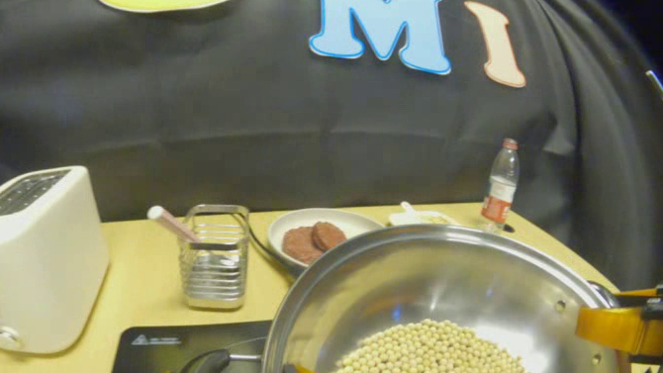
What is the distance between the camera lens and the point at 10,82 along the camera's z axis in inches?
12.43

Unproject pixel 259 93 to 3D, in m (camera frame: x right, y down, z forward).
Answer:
(-0.120, -0.198, 0.554)

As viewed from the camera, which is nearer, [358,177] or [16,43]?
[16,43]

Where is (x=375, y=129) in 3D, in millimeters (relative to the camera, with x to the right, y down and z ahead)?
(100, -139, 672)

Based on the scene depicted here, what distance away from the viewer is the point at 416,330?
225 millimetres

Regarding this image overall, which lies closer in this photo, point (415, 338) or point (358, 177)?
point (415, 338)

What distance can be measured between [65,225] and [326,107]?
0.507m

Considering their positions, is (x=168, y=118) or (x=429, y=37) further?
(x=429, y=37)

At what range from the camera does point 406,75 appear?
67.3 cm

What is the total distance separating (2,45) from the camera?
28.0cm

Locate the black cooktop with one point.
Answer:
(175, 350)

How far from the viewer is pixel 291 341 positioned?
0.141 metres

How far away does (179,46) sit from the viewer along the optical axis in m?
0.463

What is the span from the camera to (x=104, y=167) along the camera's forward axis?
0.470 metres

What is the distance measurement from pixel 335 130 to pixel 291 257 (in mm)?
315

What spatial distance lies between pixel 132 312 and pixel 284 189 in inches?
16.00

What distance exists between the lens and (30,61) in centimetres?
32.7

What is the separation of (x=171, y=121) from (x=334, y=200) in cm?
38.3
